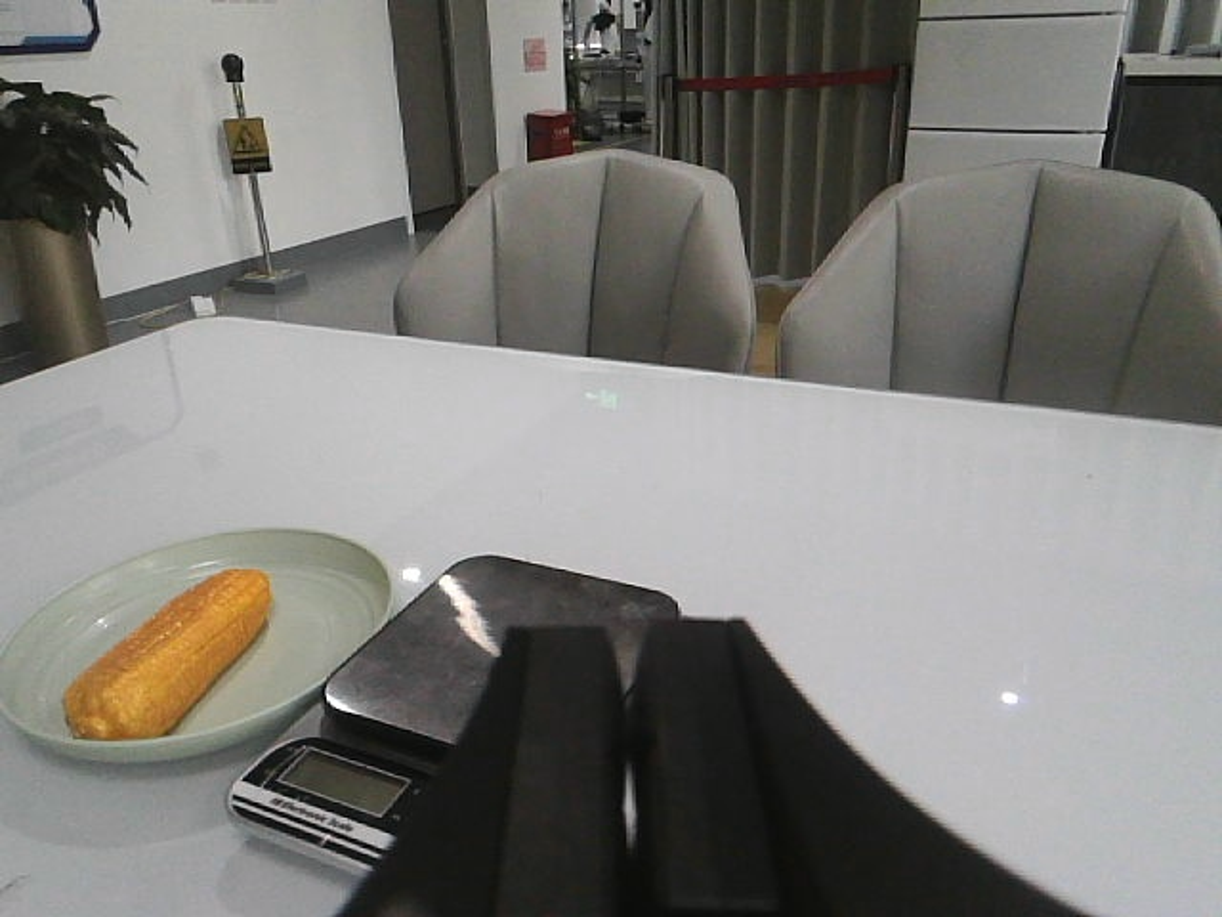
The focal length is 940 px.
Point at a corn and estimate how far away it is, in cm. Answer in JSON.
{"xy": [134, 696], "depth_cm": 43.0}
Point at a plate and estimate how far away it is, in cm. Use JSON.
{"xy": [329, 583], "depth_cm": 56.8}
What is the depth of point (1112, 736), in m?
0.450
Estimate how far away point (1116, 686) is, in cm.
48.4
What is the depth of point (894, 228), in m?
1.118
